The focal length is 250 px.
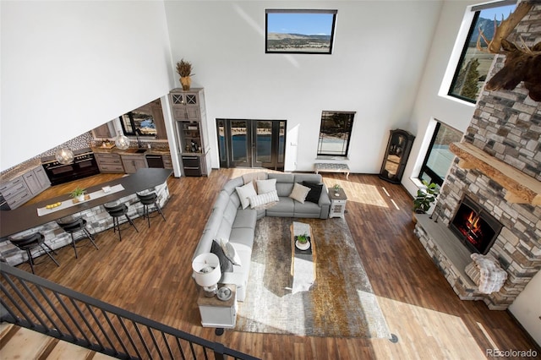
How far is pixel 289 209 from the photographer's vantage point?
19.9 feet

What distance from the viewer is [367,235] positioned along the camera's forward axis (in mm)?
5738

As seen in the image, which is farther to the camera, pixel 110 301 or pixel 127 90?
pixel 127 90

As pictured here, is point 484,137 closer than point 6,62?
No

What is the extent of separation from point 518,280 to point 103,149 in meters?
10.4

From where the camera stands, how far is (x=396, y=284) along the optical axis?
457cm

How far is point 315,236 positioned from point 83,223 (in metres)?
4.88

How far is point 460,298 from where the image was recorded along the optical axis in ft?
14.1

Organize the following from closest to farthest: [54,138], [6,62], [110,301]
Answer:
[6,62]
[54,138]
[110,301]

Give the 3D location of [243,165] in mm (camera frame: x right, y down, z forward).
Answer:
(-961, -518, 8664)

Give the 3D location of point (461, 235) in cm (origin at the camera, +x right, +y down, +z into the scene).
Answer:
(368, 106, 476)

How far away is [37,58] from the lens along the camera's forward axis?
3.14 metres

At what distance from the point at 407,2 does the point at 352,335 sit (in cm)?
753

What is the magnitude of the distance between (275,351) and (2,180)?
7842mm

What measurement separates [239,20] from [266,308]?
22.4 feet

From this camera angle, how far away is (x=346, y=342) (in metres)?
3.67

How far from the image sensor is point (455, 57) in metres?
5.79

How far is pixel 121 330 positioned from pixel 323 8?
798 centimetres

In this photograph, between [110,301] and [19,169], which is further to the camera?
[19,169]

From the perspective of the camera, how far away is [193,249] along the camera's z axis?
17.3 feet

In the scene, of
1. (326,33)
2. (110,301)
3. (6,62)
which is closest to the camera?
(6,62)

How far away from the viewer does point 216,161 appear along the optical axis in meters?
8.49

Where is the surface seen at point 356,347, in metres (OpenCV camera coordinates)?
(1.25, 2.45, 3.61)
